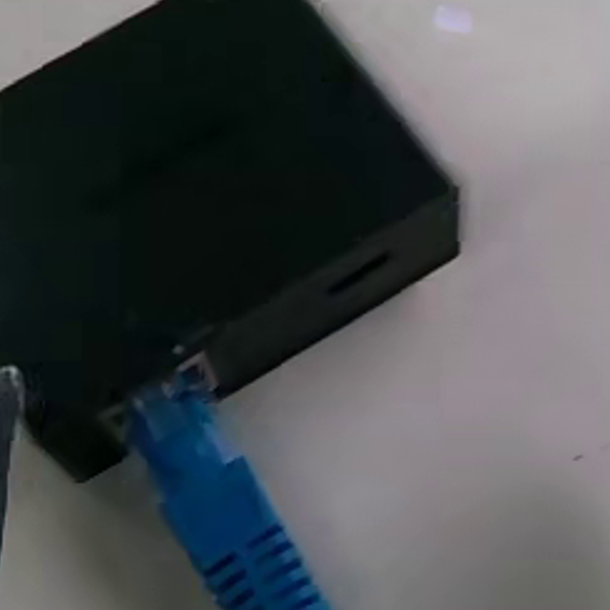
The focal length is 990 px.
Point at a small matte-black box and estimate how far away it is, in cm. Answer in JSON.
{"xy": [200, 185], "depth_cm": 11.9}
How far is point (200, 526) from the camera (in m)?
0.107
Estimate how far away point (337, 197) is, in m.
0.116
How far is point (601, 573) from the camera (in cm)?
11.2
